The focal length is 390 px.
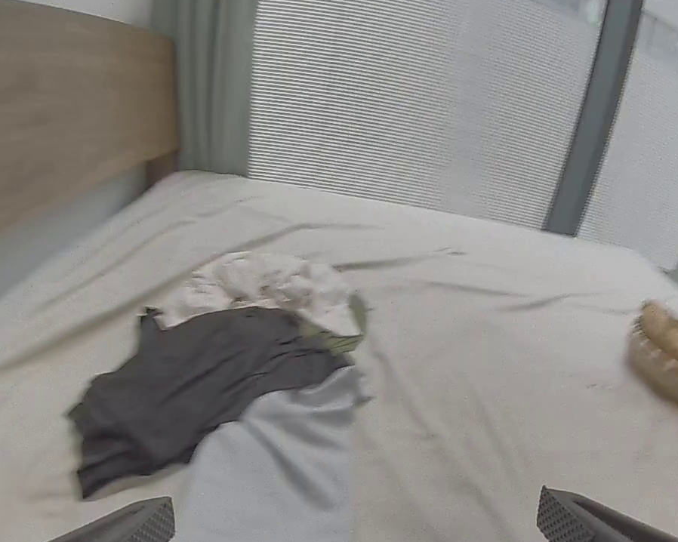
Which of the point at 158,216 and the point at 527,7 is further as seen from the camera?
the point at 527,7

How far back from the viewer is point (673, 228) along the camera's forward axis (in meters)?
1.522

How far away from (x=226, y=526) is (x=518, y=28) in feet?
5.753

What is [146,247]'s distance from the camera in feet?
2.566

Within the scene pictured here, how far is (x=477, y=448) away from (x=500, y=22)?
5.049ft

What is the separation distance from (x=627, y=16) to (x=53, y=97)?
1.868 m

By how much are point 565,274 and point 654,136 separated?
985 millimetres

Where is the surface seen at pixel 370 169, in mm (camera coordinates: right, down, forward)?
(121, -399, 1510)

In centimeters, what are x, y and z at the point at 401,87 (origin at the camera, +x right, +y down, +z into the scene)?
(23.2, -70.0, 140.8)

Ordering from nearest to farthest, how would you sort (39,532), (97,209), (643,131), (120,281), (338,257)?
(39,532) < (120,281) < (338,257) < (97,209) < (643,131)

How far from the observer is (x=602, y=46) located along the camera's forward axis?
1.303 m

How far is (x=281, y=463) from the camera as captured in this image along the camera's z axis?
1.188 ft

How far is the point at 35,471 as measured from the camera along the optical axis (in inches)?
11.79

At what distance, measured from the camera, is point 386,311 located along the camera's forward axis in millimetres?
704

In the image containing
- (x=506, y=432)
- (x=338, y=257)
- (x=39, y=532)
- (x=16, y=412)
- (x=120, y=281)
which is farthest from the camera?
(x=338, y=257)

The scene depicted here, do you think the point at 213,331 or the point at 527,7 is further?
the point at 527,7

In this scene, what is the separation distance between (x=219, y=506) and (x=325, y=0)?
61.01 inches

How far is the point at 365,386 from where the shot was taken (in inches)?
19.69

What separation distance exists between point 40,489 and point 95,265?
0.482 meters

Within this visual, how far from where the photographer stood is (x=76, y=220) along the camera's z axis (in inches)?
34.32

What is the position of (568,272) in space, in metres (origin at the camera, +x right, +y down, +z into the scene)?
(0.687, -0.007, 1.063)

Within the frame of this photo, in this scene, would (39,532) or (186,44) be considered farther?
(186,44)

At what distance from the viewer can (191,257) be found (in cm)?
76.1
